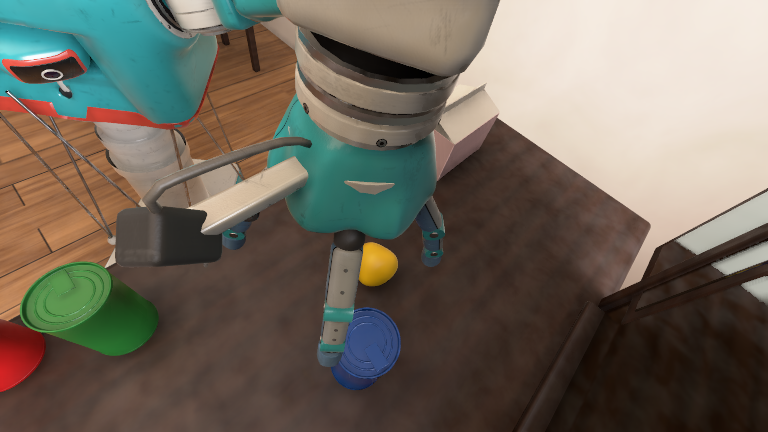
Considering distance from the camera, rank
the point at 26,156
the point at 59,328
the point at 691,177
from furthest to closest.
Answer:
1. the point at 26,156
2. the point at 691,177
3. the point at 59,328

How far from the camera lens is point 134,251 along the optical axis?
0.297 ft

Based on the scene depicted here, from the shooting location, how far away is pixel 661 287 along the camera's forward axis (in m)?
0.406

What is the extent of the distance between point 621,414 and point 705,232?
28.5cm

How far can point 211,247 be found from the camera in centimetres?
10.7

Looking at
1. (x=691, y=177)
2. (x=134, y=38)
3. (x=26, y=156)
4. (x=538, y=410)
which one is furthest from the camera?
(x=26, y=156)

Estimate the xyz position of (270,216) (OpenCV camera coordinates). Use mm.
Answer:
(-179, 1, 498)

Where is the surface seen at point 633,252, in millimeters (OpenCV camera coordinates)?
(461, 67, 583)

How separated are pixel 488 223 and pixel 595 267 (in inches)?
7.77

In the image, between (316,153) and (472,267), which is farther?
(472,267)

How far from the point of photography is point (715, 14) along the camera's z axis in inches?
29.69

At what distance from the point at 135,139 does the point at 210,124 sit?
958 mm

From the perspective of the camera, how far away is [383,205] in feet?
0.446

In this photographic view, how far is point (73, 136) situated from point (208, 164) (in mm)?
1887

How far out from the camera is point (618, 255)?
0.573 metres

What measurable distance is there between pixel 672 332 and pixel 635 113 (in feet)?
2.946

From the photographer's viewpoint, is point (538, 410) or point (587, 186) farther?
point (587, 186)

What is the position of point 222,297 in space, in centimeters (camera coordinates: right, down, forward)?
(-21.4, 10.8, 41.9)

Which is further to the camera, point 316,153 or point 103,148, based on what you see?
point 103,148

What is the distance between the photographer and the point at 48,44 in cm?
45.1

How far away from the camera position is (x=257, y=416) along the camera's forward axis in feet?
1.164

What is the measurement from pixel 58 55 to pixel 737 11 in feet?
4.391

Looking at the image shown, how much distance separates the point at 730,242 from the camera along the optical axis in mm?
350
